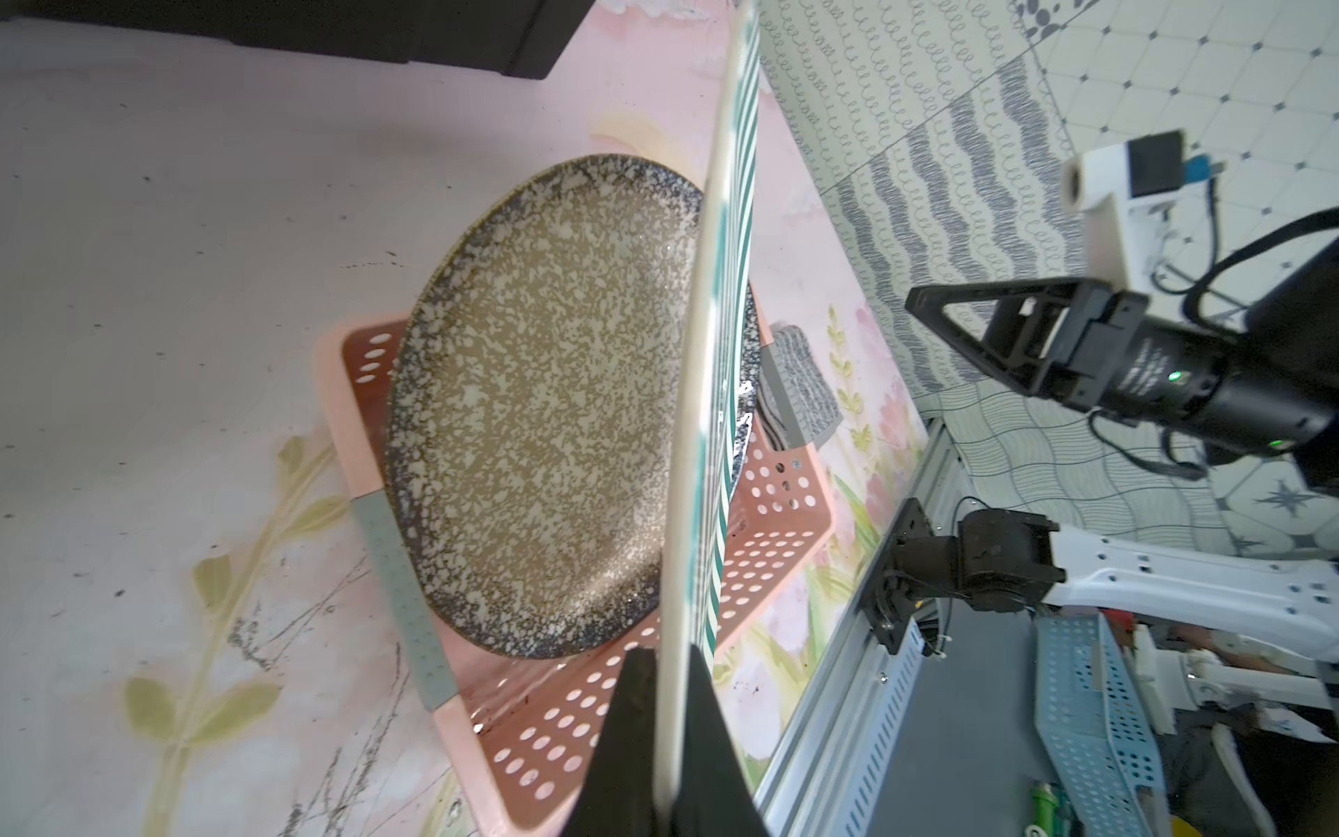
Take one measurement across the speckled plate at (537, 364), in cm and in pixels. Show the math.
Actual size ~ 22.9 cm
Opposite edges: (507, 654), (561, 164)
Apparent size = sqrt((561 - 507)**2 + (654 - 164)**2) = 493 px
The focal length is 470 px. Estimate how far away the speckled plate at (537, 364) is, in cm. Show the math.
Depth = focal length * actual size / apparent size = 470 * 22.9 / 493 = 21.8 cm
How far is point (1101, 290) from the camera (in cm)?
27.0
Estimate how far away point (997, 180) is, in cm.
60.6
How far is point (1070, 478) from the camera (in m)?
0.68
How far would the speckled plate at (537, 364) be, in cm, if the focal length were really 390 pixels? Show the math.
Depth = focal length * actual size / apparent size = 390 * 22.9 / 493 = 18.1 cm
